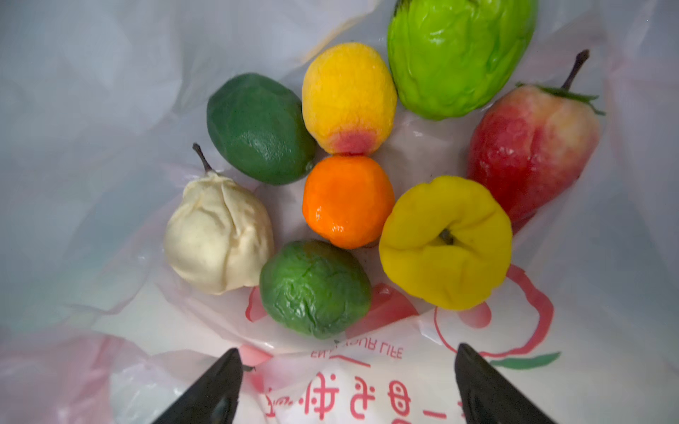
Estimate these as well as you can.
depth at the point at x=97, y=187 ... 10.9 in
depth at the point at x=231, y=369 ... 3.4 in
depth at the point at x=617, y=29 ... 5.8 in
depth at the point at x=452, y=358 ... 6.5 in
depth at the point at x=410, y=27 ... 4.9 in
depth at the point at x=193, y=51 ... 9.6 in
